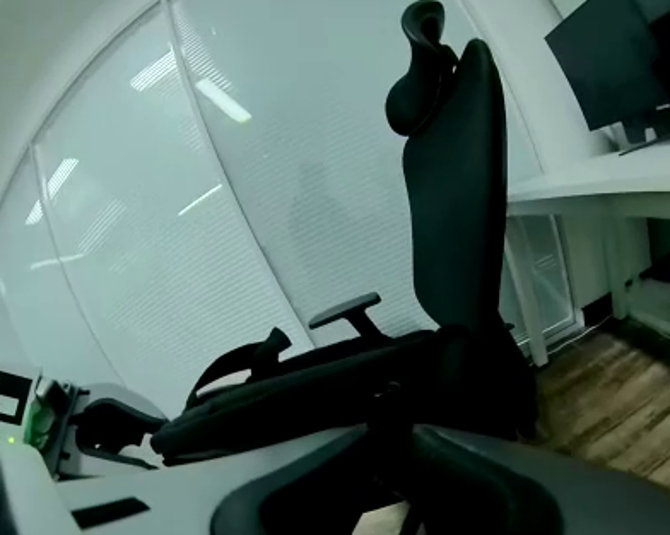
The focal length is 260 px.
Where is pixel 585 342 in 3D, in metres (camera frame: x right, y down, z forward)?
(1.182, 0.339, 0.842)

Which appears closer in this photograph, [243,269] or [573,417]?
[573,417]

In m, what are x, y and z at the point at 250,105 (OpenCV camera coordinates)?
(-0.376, -0.691, 1.025)

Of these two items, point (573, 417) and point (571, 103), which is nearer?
point (573, 417)

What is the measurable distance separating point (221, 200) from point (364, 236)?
635 mm

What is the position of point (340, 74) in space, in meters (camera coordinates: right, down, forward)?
(-0.002, -0.806, 0.965)

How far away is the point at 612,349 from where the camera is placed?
0.697 m

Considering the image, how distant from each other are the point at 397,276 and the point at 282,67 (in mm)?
1025

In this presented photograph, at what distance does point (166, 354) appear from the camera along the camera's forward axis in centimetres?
123.9

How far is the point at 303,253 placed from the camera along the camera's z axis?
108.1 centimetres

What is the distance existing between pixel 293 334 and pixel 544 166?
1.368 metres

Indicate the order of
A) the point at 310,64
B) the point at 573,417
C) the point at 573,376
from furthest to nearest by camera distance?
the point at 310,64 > the point at 573,376 > the point at 573,417

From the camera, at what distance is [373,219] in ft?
3.372

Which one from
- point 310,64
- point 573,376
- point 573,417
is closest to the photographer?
point 573,417

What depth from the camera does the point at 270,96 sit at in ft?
3.317

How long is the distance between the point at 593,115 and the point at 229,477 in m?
1.226

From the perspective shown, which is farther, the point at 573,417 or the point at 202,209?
the point at 202,209

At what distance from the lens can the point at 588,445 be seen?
0.454 meters

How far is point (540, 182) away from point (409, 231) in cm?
52.1

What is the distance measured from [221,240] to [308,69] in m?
0.811

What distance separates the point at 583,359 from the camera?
767 millimetres

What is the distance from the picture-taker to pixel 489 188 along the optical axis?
281 millimetres

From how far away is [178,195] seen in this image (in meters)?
1.115
